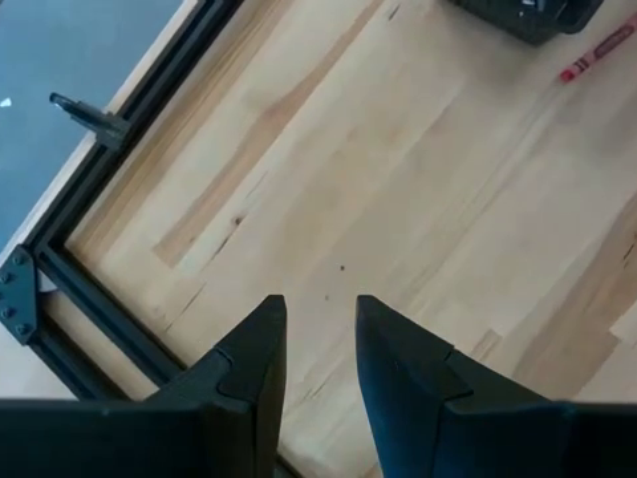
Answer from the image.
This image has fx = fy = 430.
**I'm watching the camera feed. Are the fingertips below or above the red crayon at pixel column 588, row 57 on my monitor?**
below

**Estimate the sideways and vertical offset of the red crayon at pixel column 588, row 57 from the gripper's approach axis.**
right by 19.8 centimetres; up by 7.5 centimetres

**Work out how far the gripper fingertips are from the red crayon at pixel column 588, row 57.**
30.8 centimetres

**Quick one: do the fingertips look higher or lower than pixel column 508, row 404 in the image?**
higher

